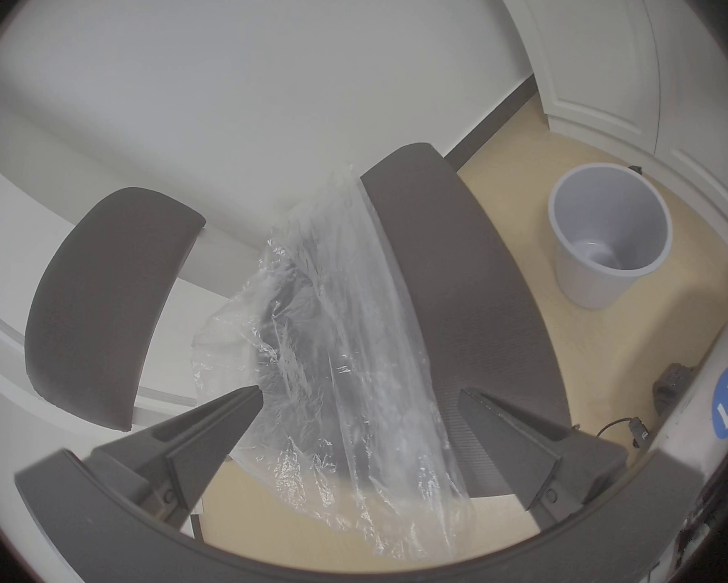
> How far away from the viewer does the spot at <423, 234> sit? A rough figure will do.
It's 19 cm away.
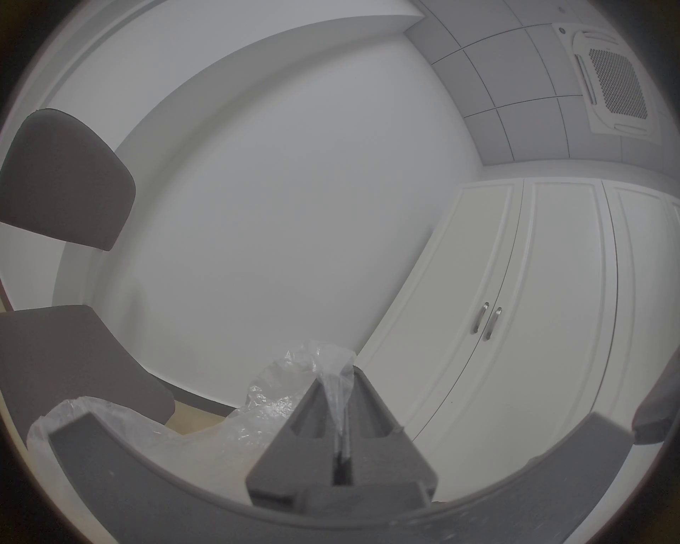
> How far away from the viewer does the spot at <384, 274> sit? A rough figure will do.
It's 101 cm away.
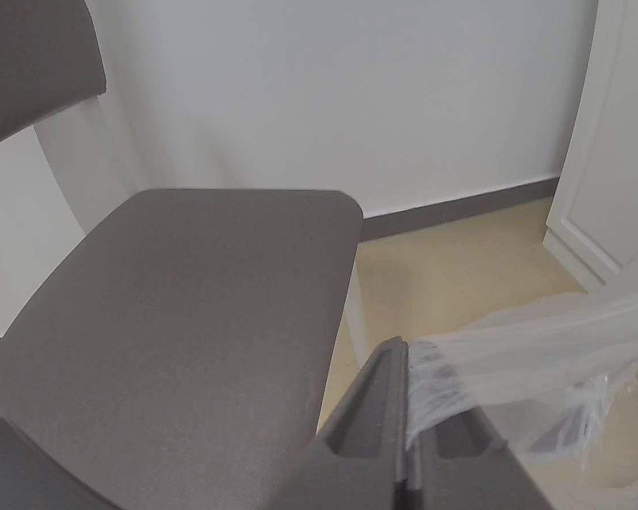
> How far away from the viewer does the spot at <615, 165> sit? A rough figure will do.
It's 40 cm away.
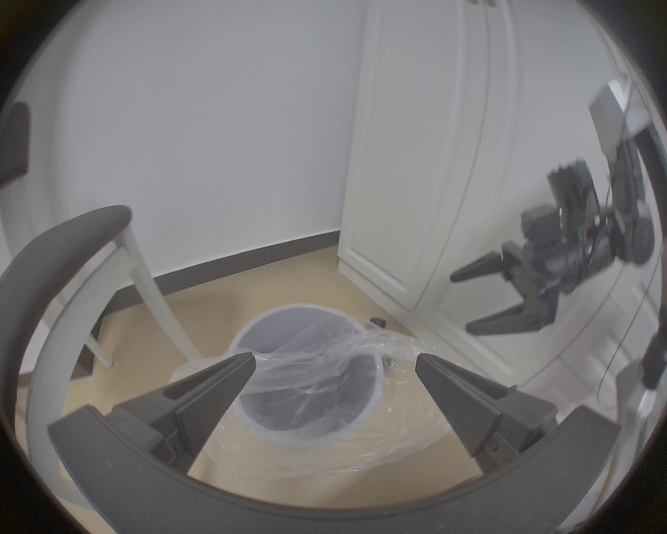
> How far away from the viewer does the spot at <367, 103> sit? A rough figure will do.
It's 43 cm away.
